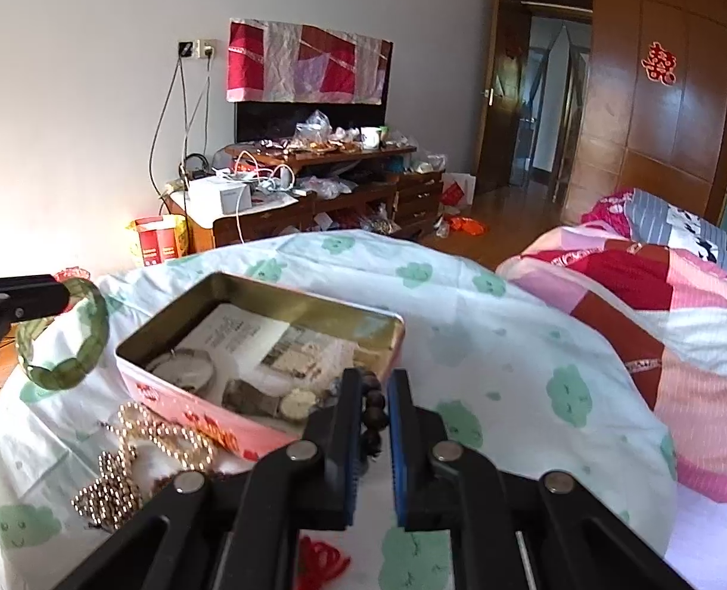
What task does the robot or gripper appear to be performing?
It appears to be moving a string of dark beads at an open box of jewellery and accessories.
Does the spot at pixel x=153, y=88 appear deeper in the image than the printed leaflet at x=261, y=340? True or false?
True
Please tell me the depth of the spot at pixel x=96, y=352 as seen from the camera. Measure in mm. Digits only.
140
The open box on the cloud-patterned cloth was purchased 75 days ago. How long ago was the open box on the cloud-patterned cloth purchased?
75 days ago
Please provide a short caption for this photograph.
A gripper reaches towards an open box of accessories on a cloud-patterned cloth in a bedroom.
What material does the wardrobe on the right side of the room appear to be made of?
The wardrobe appears to be made of brown wood.
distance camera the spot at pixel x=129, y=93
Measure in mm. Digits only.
1040
